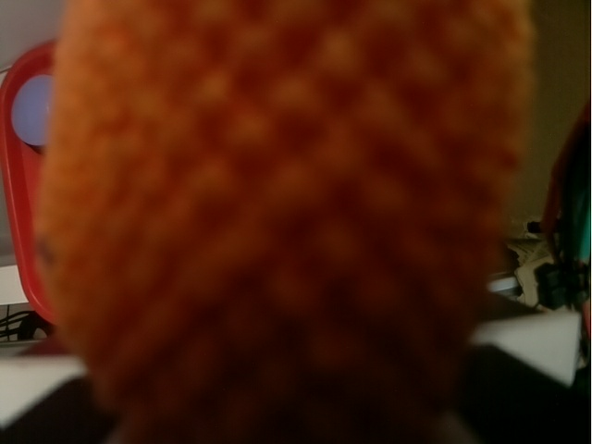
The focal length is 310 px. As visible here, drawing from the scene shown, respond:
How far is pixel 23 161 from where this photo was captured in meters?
0.294

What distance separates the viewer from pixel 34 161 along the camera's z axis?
0.298 metres

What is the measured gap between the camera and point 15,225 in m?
0.284
